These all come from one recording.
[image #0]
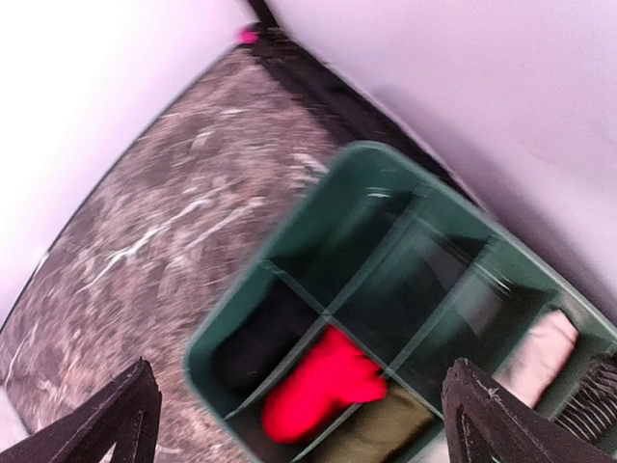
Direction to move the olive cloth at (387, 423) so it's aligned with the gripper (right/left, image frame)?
left
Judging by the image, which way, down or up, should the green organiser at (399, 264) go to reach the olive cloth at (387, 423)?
down
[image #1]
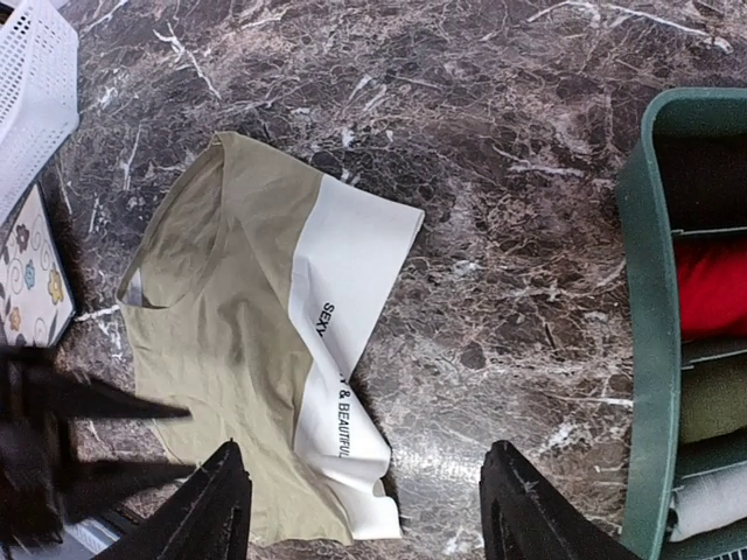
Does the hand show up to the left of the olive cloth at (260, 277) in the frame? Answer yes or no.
No
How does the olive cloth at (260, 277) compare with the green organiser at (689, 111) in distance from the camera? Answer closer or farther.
farther
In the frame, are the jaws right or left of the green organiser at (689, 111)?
left
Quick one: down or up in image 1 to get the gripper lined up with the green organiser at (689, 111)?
up
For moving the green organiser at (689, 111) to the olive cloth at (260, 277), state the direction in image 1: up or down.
down
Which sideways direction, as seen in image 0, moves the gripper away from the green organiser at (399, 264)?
left
